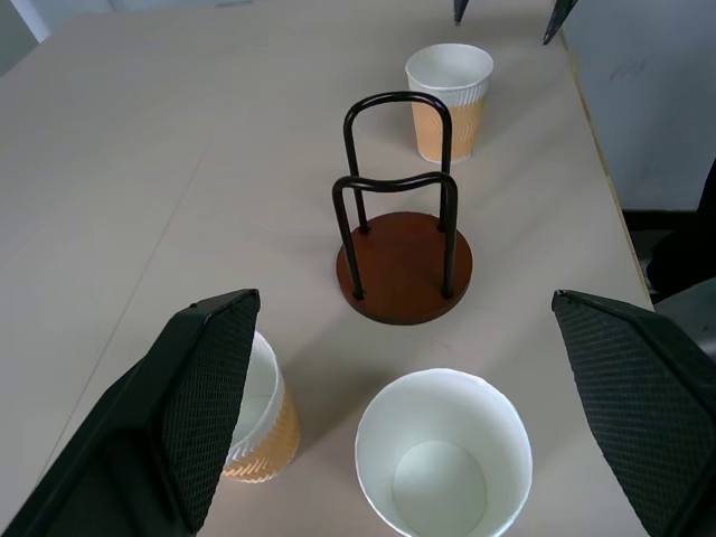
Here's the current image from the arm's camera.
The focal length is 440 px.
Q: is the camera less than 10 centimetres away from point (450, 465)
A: no
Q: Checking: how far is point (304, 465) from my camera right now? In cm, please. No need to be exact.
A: 27
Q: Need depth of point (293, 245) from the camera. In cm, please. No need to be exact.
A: 38
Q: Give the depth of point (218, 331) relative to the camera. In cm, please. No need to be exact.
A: 8
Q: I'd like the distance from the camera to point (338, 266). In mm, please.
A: 349
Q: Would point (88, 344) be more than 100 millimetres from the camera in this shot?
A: yes
